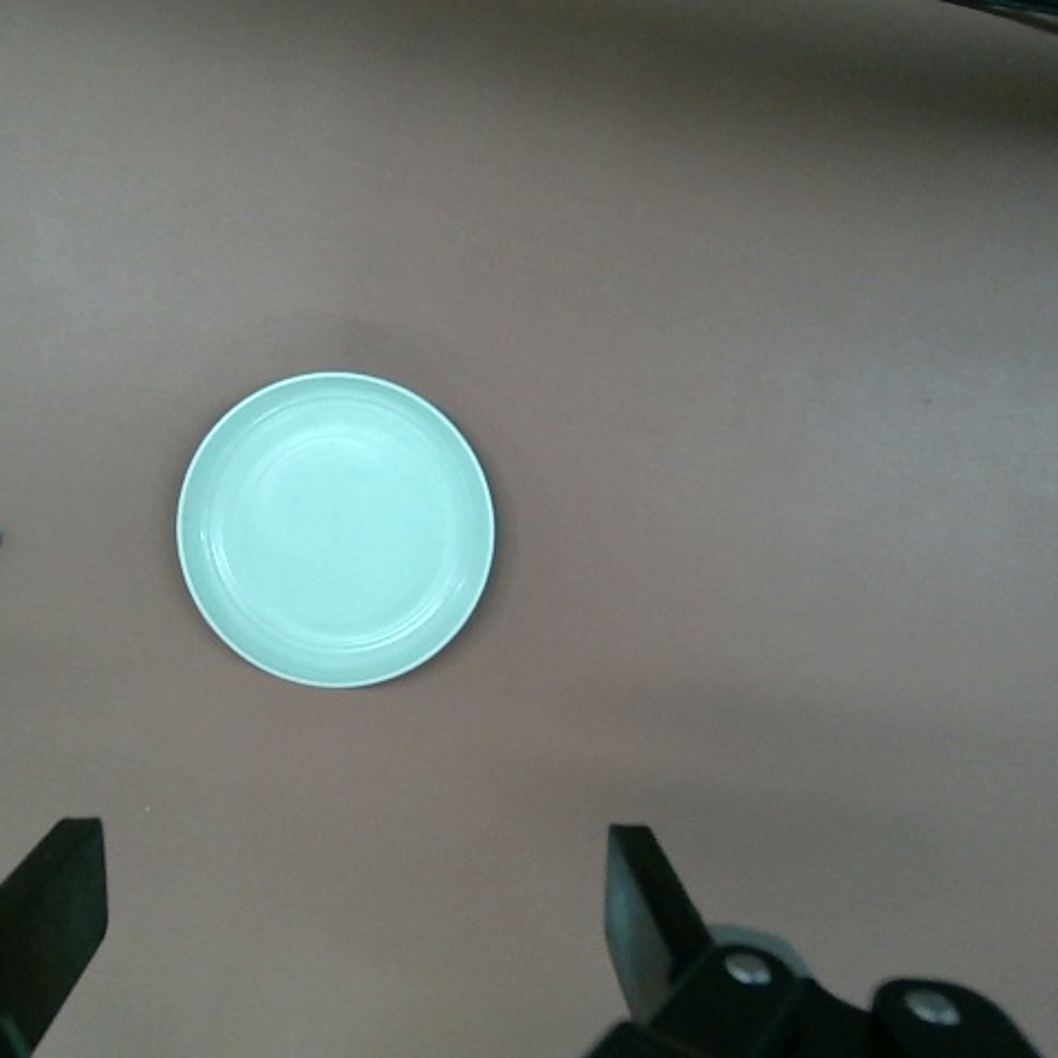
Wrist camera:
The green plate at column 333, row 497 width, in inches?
7.8
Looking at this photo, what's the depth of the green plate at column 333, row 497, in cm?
55.1
